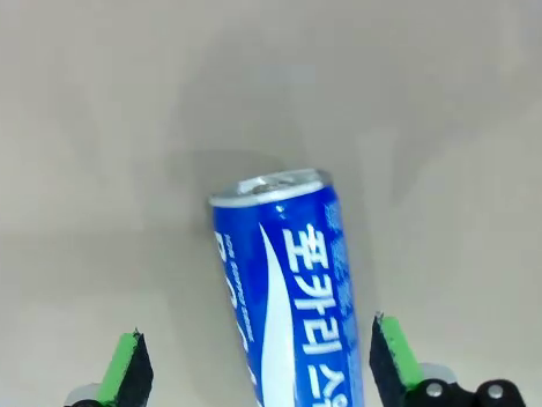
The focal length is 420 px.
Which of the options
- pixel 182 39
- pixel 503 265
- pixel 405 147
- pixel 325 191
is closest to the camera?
pixel 325 191

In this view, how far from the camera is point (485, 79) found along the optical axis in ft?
0.690

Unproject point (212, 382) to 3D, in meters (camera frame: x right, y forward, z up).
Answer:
(-0.031, 0.214, -0.097)

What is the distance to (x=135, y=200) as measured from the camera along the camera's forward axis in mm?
192

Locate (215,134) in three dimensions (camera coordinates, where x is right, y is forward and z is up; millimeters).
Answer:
(-25, 193, 32)

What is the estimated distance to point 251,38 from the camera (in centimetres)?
18.8

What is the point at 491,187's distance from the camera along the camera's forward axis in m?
0.222

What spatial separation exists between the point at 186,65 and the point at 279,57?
0.142 ft

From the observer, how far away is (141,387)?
11.9cm

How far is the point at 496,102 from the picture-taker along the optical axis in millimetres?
214

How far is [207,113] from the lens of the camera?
0.624ft

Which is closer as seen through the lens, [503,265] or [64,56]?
[64,56]

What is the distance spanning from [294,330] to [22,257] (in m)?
0.138

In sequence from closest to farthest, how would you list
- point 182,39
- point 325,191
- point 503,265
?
point 325,191 → point 182,39 → point 503,265

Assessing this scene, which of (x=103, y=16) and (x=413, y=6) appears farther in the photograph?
(x=413, y=6)

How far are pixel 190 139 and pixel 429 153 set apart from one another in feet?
0.402

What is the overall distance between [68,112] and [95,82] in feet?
0.062

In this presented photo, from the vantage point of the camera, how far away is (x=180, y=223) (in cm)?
19.7

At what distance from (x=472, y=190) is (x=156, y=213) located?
0.555ft

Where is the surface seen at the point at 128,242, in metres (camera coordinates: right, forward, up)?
(-0.068, 0.195, -0.019)

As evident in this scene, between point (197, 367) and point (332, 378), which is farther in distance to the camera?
point (197, 367)

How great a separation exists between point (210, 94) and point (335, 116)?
60mm

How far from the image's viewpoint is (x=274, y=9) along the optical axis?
187 millimetres
